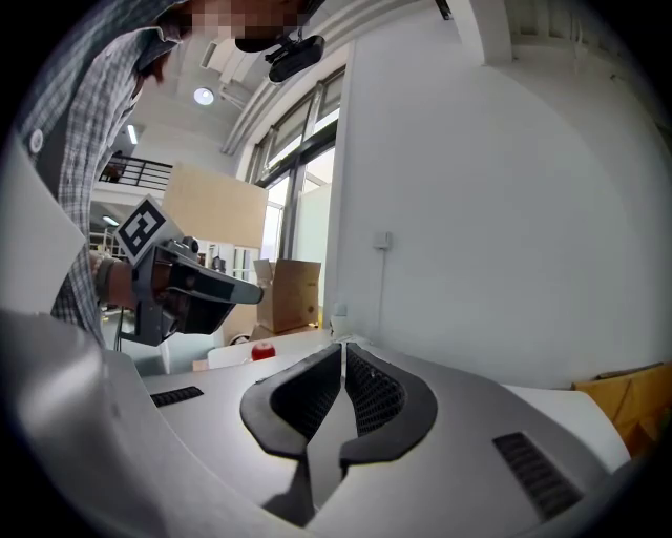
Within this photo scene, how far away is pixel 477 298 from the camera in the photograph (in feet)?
1.546

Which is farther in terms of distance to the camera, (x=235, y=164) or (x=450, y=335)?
(x=235, y=164)

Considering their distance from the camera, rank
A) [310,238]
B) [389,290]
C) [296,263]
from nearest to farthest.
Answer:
[389,290] < [296,263] < [310,238]

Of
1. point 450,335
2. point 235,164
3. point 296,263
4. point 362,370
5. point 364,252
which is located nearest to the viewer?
point 362,370

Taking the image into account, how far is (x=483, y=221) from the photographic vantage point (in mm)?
465

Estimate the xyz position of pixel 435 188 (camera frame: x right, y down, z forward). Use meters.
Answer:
(0.399, -0.338, 0.586)

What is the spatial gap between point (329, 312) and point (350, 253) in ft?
1.207

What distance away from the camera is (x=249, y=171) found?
3.406 meters

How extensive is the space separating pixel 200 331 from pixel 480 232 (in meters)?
0.789

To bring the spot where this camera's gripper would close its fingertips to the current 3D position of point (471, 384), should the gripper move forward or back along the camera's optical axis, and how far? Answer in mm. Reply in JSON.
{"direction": "forward", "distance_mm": 226}

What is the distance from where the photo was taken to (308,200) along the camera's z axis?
65.89 inches

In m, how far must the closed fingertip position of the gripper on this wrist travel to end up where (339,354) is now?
0.011

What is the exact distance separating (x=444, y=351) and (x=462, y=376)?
0.140 m

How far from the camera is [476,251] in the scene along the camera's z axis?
0.484m

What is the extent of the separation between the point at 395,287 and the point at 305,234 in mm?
1240

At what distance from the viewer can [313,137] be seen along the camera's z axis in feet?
5.091

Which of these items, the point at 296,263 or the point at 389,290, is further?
the point at 296,263

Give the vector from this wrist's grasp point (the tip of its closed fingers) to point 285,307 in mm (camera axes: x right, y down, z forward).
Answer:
(-325, 179, 768)

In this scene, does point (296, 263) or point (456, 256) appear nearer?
point (456, 256)

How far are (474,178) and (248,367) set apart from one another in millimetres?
1054

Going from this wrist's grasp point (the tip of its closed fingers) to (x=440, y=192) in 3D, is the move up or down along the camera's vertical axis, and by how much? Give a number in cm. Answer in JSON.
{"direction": "up", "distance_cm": 36.7}

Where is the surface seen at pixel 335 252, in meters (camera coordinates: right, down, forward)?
(-0.040, -0.085, 0.915)

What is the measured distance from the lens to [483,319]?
0.447 metres

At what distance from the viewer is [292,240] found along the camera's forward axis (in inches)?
69.21

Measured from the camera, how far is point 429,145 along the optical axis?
58.5 centimetres

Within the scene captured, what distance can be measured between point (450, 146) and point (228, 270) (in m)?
1.922

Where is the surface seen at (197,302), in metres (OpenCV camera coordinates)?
(-0.166, 0.040, 0.143)
